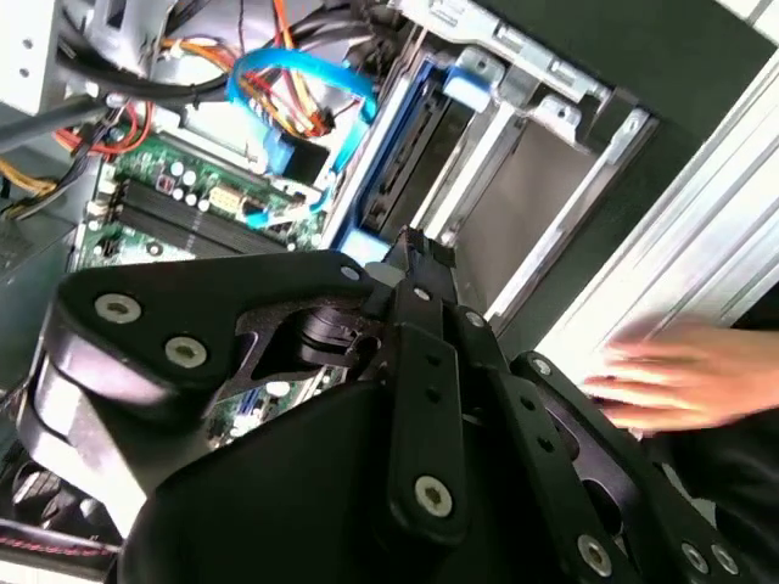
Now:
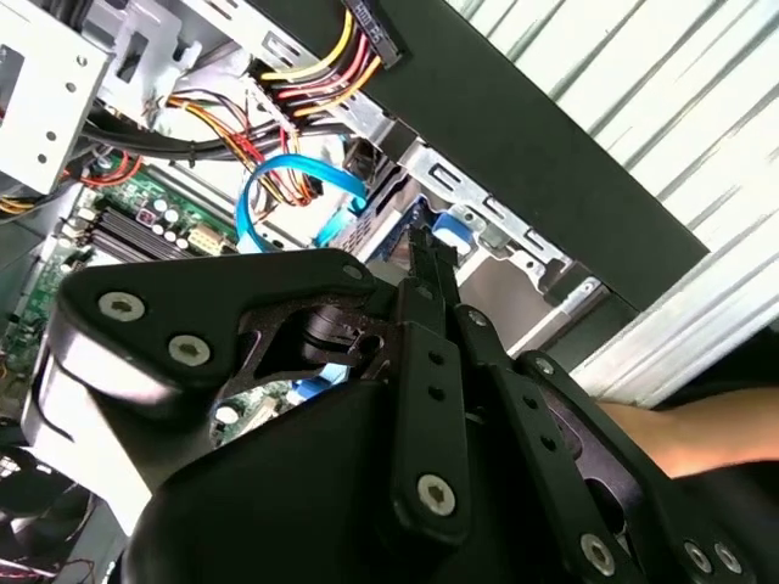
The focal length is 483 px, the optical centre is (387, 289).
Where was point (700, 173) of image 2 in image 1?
hidden
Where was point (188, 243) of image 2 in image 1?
[209, 205]
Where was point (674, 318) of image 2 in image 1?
[745, 215]
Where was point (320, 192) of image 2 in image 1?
[333, 126]
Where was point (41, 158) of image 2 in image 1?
[23, 71]
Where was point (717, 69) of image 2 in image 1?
out of view
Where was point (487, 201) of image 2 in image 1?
[498, 30]
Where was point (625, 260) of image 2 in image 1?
[673, 77]
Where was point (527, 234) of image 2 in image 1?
[551, 67]
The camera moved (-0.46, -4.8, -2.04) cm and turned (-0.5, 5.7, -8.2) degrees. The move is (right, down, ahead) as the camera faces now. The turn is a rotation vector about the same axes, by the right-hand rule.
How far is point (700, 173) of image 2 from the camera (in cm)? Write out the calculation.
In image 1: hidden, so can't triangulate
Estimated depth ≈ 35.4 cm
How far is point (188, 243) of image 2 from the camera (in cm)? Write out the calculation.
In image 1: (209, 205)
Lens distortion: small
Corrected for the turn = (209, 205) rotated by (0.5, -5.7, 8.2) degrees = (167, 168)
Shift in y = 168 - 243 = -75 px
Pixels from centre = 168 - 289 = -121 px
Depth = (focal length · move down - pixels from centre · move ahead) / shift = (483 · (-4.8) - (-121) · (-2.04)) / (-75) = (-2318.4 - 246.84) / (-75) = -2565.24 / (-75) = 34.2 cm
